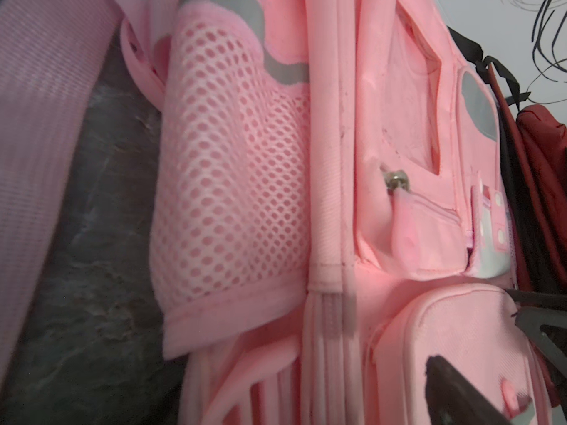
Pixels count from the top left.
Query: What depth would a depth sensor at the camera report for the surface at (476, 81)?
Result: around 22.4 centimetres
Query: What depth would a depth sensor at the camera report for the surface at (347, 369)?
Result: around 8.3 centimetres
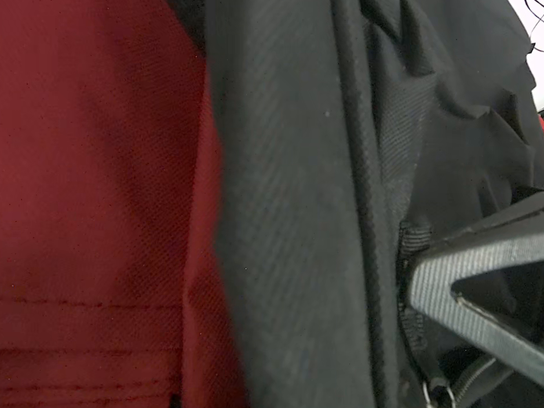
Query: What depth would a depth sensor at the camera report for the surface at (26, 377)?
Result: around 11.1 centimetres
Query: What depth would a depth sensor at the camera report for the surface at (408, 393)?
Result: around 8.1 centimetres
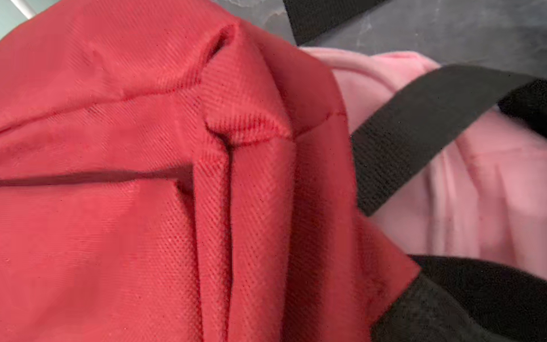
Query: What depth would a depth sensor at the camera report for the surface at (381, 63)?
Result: around 15.0 centimetres
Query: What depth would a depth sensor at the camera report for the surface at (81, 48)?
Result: around 14.6 centimetres
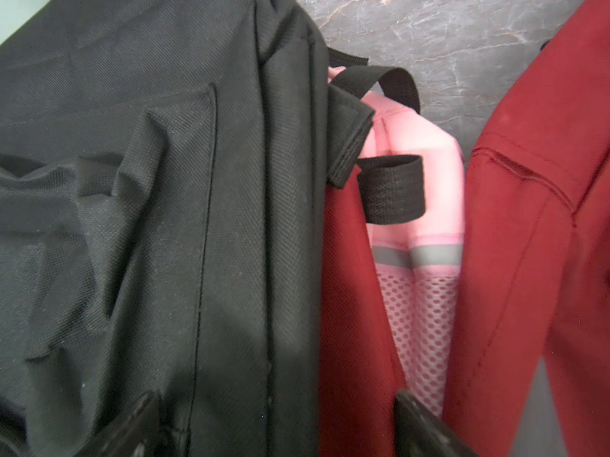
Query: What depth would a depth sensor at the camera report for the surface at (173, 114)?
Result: around 10.9 centimetres
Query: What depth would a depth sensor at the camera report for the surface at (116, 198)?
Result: around 10.2 centimetres
